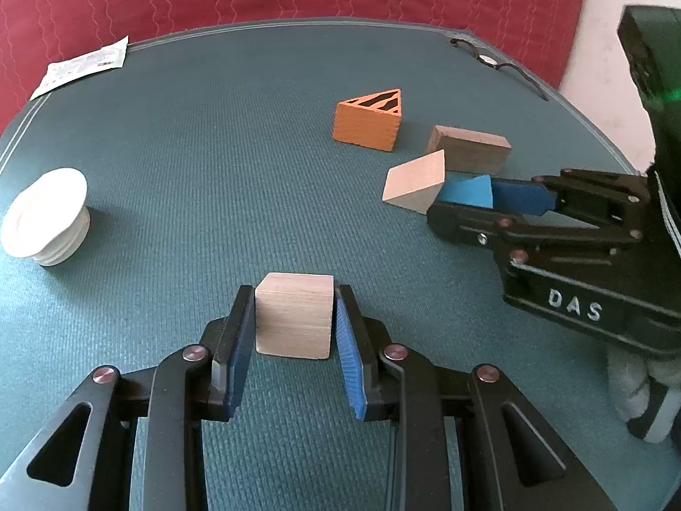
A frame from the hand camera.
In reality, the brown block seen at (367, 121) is 42 millimetres wide.
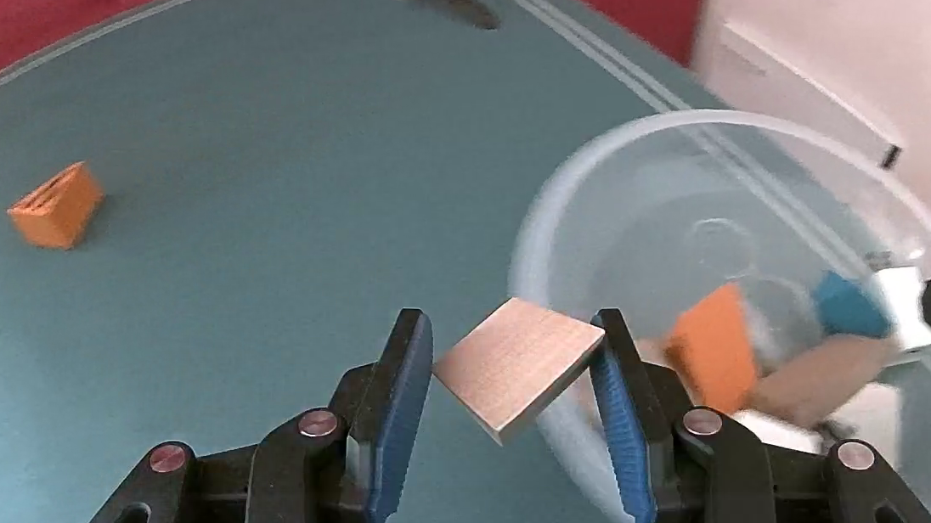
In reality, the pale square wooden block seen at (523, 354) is 29 millimetres wide.
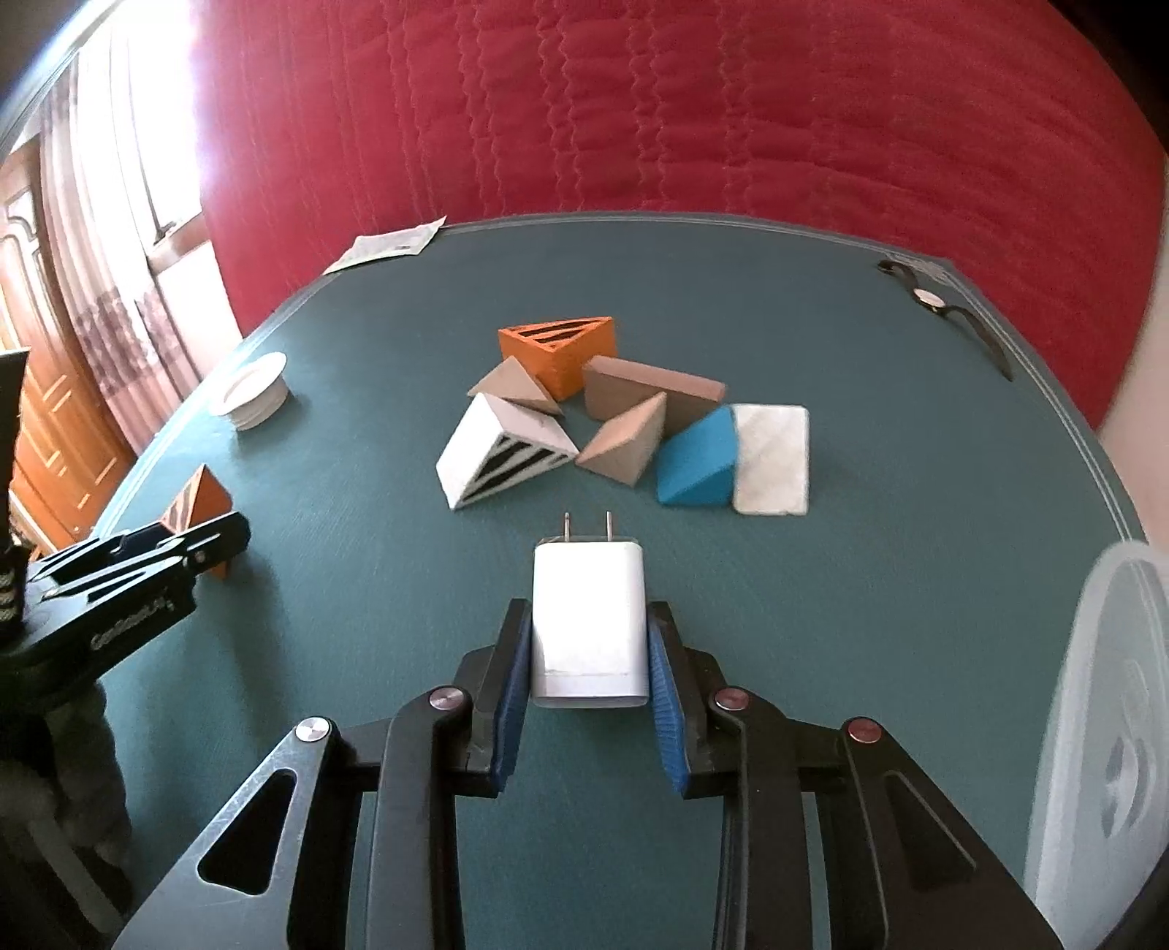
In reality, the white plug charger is 28 millimetres wide.
